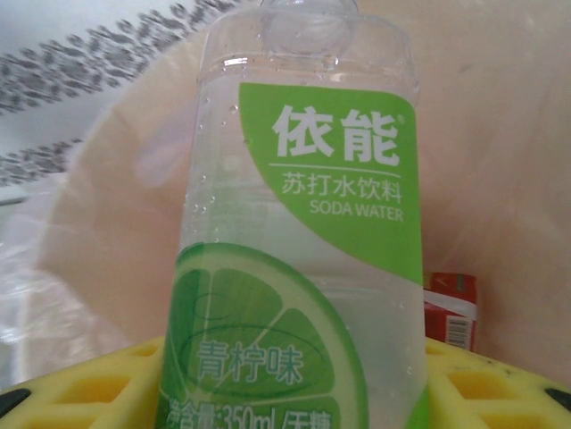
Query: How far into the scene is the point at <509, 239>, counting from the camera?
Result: 0.244 meters
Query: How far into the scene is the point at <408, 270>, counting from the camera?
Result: 0.067 meters
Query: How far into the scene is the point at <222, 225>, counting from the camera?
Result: 0.066 meters
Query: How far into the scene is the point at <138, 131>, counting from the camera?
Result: 0.191 meters
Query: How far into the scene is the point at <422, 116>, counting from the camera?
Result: 0.239 meters
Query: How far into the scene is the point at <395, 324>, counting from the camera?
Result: 0.063 meters
